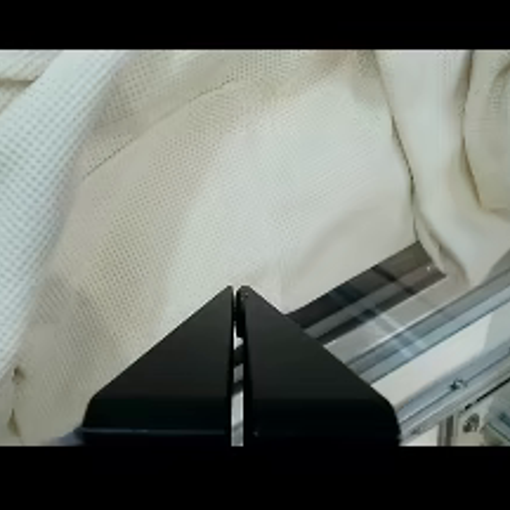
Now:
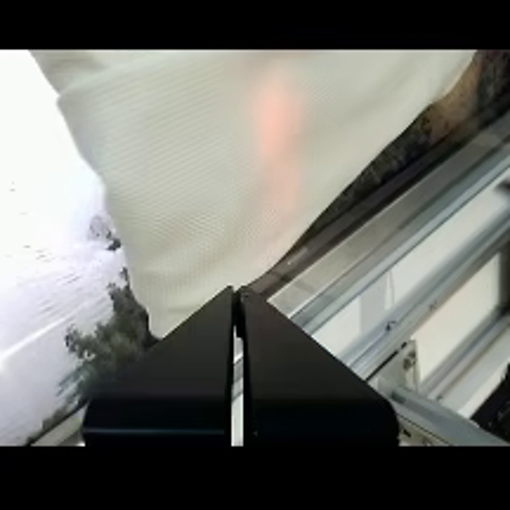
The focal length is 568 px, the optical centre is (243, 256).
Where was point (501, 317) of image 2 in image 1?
out of view
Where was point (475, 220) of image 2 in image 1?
out of view
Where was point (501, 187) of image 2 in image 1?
out of view
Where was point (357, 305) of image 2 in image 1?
[488, 321]
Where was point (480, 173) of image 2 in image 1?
out of view
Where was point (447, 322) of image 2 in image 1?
out of view
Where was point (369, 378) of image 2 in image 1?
[485, 397]
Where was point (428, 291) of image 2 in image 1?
out of view
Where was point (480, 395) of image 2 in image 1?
out of view
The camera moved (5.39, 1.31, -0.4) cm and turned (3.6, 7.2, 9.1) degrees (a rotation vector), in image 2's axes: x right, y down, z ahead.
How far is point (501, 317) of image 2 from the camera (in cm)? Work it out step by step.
In image 1: out of view, so can't triangulate
Depth ≈ 71.6 cm
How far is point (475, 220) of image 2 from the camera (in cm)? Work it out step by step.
In image 1: out of view, so can't triangulate
Depth ≈ 61.6 cm
